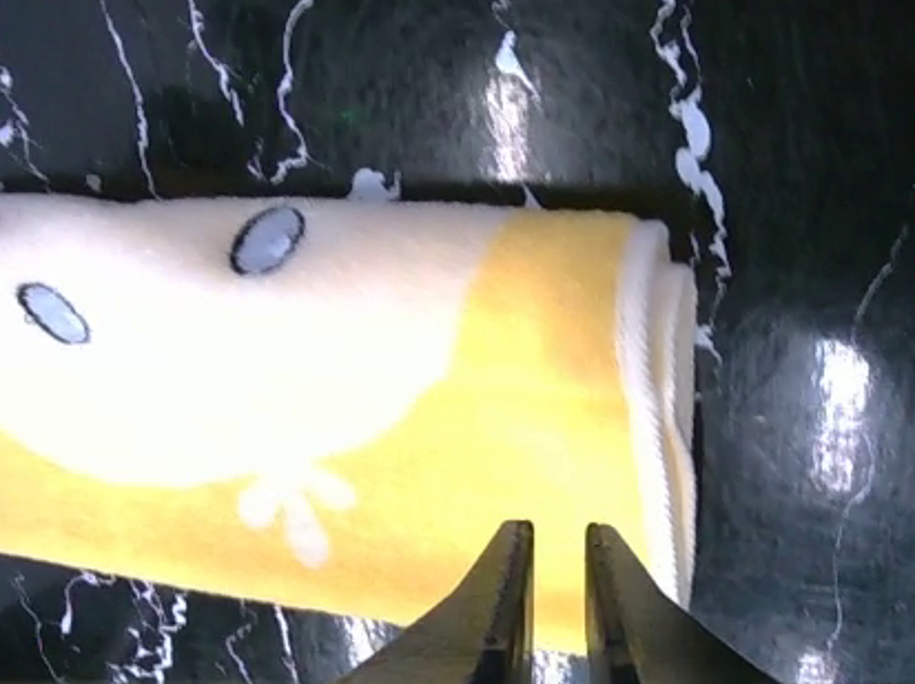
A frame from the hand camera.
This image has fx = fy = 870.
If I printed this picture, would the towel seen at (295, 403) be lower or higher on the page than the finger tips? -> Higher
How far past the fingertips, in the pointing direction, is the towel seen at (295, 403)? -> 2.4 inches
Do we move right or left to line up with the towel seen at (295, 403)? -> Left
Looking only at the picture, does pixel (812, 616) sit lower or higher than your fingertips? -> Lower
